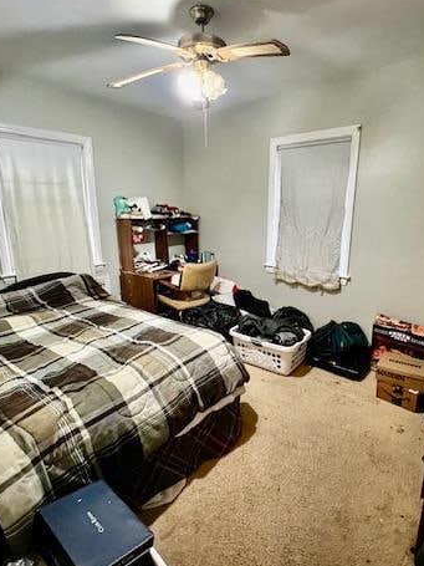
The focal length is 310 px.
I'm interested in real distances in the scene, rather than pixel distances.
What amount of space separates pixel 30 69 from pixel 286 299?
2979mm

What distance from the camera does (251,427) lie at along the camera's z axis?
204 centimetres

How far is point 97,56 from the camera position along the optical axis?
7.70ft

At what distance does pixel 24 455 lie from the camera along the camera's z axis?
113 cm

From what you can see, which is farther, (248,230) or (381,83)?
(248,230)

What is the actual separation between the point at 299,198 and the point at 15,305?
8.53 feet

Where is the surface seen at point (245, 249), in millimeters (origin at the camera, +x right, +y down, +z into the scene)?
(409, -384, 3568)

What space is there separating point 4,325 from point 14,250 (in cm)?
92

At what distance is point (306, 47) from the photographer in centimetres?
211

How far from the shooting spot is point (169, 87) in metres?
2.84

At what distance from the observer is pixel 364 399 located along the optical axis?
2.25 metres

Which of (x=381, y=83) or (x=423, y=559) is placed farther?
(x=381, y=83)

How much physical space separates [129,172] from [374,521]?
11.7ft

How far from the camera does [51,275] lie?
2.94m

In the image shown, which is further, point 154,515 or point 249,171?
point 249,171

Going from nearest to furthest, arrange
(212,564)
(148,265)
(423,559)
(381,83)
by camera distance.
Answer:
(423,559), (212,564), (381,83), (148,265)

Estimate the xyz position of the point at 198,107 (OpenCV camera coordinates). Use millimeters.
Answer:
(-124, -1867, 3352)

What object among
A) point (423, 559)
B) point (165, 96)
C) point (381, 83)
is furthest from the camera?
point (165, 96)

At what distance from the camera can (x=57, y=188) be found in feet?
9.99

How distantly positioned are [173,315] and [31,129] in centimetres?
208

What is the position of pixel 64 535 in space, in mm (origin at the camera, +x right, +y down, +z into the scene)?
(-435, 757, 965)

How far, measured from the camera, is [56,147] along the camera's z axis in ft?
9.79

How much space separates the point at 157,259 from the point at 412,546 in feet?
10.8
